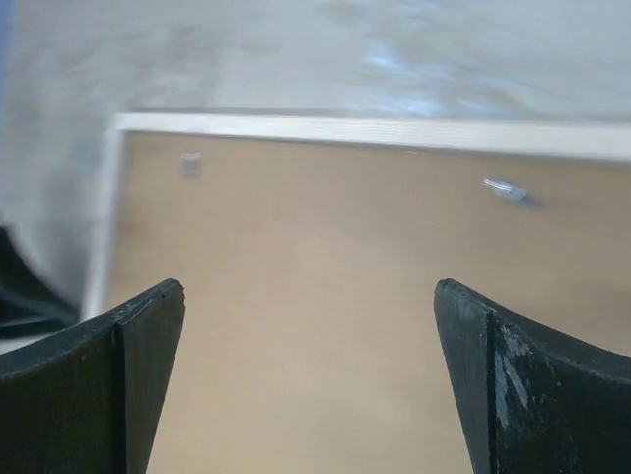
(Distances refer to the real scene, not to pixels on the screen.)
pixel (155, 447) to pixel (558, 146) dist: 37cm
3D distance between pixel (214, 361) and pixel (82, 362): 25cm
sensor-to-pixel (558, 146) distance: 22cm
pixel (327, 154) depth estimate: 28cm
